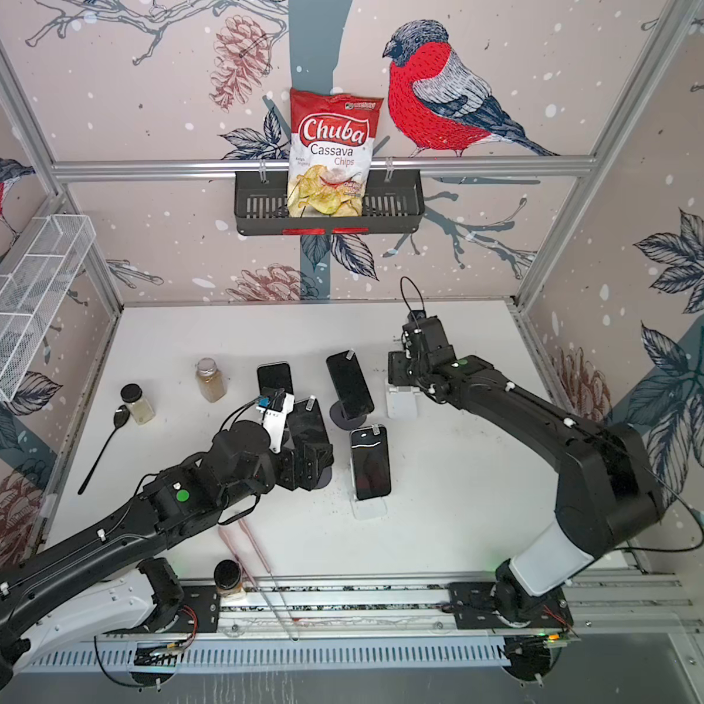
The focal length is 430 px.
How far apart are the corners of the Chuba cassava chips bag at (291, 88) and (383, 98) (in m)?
0.18
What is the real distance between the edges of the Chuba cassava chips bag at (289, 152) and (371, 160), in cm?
16.7
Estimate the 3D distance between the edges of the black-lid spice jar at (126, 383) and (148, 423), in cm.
10.9
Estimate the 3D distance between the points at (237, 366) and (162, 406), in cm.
20.6
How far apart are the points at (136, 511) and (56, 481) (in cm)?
57.9
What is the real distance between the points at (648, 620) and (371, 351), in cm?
72.7
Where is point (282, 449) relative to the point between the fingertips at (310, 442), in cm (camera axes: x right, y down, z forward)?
-4.5, -1.2, -9.2
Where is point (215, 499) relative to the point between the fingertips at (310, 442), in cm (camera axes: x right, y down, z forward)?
-12.8, 2.8, -18.4
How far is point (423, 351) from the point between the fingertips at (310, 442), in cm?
24.6
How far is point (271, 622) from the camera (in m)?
0.73
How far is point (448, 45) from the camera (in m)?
0.81
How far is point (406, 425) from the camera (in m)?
0.97
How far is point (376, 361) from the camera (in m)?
1.09
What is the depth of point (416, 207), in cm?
94.5
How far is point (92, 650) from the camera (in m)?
0.71
